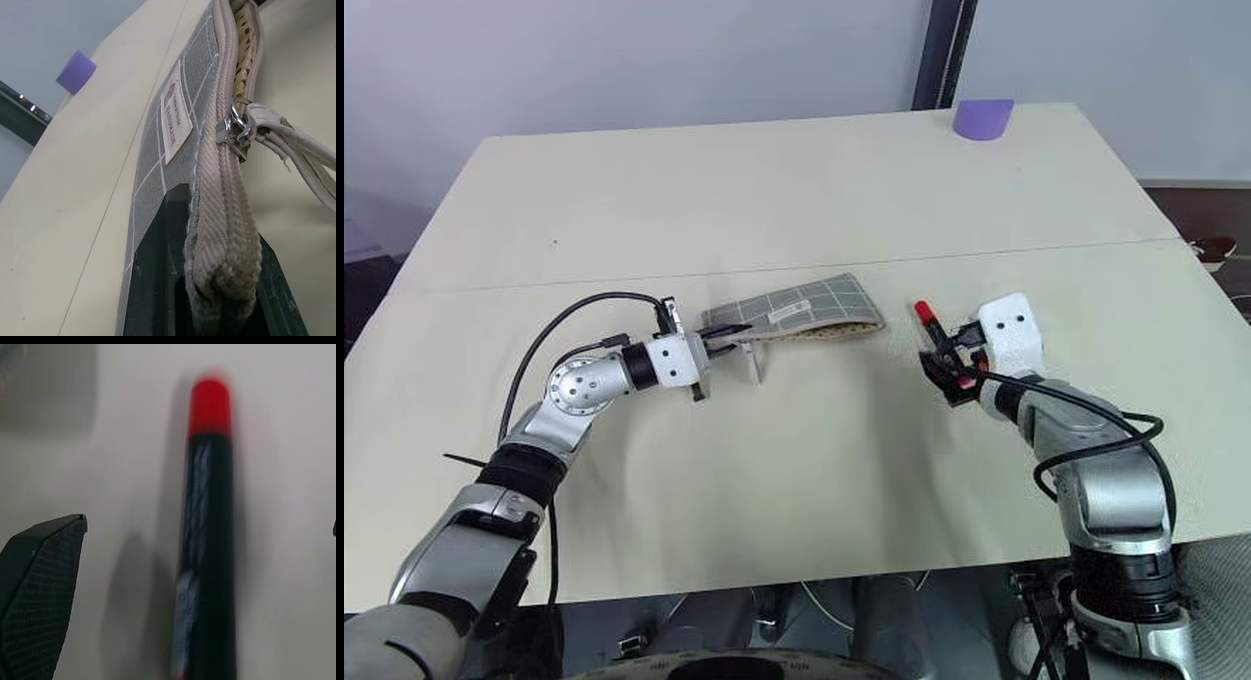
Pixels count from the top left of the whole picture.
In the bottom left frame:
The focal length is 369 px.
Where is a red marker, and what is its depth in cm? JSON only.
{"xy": [206, 553], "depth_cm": 11.7}
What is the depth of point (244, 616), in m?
0.121
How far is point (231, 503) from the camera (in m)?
0.131
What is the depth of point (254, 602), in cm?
12.3
